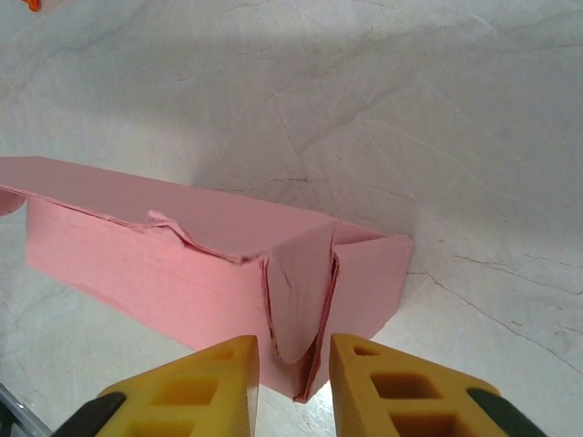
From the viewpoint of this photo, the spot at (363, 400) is 6.0 centimetres away.
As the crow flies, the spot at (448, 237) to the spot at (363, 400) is 13.0 centimetres.
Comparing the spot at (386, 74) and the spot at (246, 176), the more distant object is the spot at (246, 176).
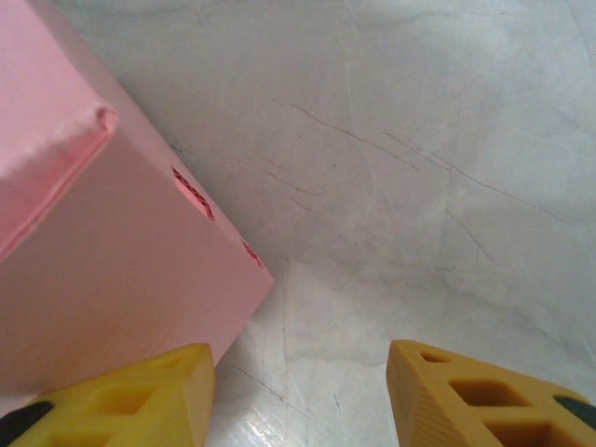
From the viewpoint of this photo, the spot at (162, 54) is 19.2 centimetres away.
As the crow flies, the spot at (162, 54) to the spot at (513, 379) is 20.4 centimetres.
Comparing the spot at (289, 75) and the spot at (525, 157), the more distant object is the spot at (289, 75).
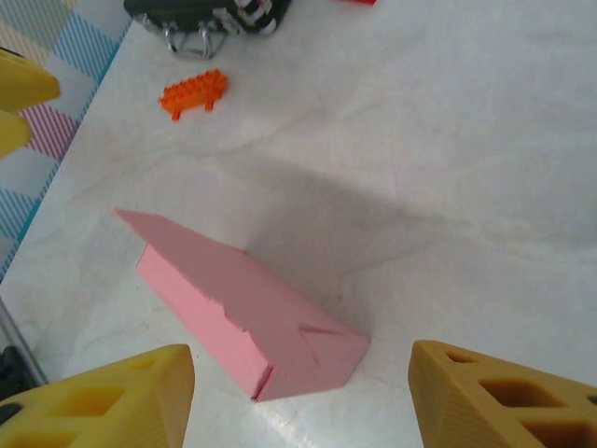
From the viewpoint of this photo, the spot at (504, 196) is 25.0 centimetres away.
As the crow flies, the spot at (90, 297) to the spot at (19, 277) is 24.5 centimetres.
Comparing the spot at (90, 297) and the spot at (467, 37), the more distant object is the spot at (90, 297).
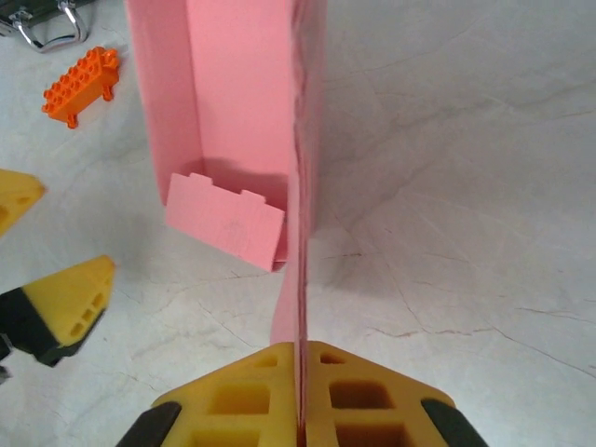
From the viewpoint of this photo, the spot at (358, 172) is 23.2 centimetres away.
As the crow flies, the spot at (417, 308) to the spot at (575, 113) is 12.7 centimetres.
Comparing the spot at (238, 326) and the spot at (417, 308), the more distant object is the spot at (238, 326).
